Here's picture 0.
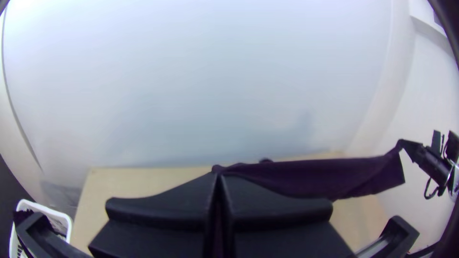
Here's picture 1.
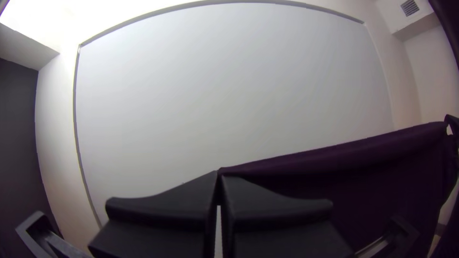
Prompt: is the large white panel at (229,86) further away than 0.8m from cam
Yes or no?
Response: No

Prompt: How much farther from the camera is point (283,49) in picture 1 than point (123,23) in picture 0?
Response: 0.201m

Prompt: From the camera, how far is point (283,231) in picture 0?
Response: About 0.038m

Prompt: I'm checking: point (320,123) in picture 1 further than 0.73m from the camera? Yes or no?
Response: No

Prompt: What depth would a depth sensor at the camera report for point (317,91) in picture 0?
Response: About 0.543m

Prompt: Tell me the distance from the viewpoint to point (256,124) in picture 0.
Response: About 0.566m

